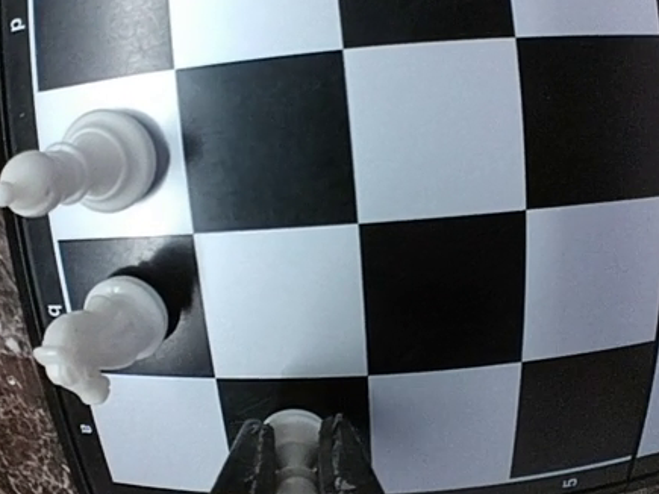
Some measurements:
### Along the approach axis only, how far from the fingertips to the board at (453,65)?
About 25 mm.

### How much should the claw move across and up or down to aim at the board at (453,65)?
Right 28 mm / up 67 mm.

